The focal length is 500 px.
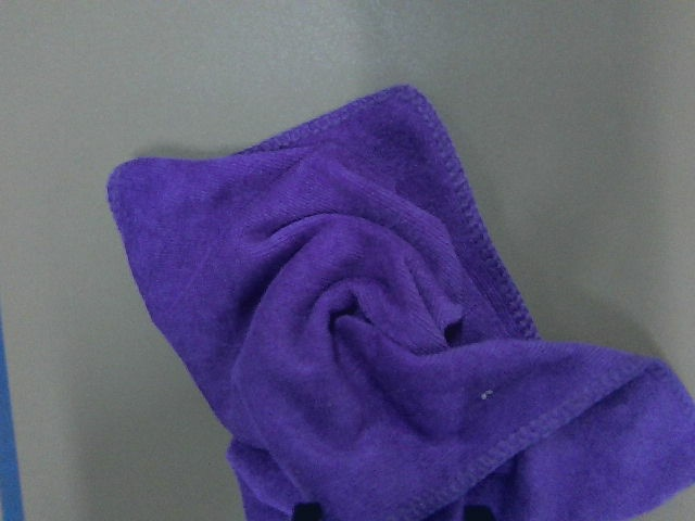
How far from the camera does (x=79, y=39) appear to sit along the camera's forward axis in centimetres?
19.7

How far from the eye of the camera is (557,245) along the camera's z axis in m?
0.186

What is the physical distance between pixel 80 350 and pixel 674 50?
254 millimetres

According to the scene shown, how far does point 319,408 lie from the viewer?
0.158 metres

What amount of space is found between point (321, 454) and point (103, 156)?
0.468ft

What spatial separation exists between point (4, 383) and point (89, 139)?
108 millimetres

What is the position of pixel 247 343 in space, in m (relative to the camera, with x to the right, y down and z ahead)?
(-0.034, 0.028, 0.166)

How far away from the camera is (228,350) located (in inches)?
7.14

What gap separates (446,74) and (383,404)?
12.1 cm

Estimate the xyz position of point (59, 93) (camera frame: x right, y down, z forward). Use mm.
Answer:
(-116, -66, 200)

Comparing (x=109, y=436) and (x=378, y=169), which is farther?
(x=109, y=436)

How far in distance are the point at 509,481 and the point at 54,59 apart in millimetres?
236

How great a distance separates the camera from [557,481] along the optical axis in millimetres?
174

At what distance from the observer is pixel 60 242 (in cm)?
20.4

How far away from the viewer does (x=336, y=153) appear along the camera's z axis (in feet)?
0.587

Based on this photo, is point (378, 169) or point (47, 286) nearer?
point (378, 169)

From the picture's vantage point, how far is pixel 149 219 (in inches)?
7.27

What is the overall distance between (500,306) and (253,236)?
0.305ft

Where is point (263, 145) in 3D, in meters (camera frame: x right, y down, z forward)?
(-0.033, -0.043, 0.191)

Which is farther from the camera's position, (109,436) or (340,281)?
(109,436)

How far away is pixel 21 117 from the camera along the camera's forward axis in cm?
20.2
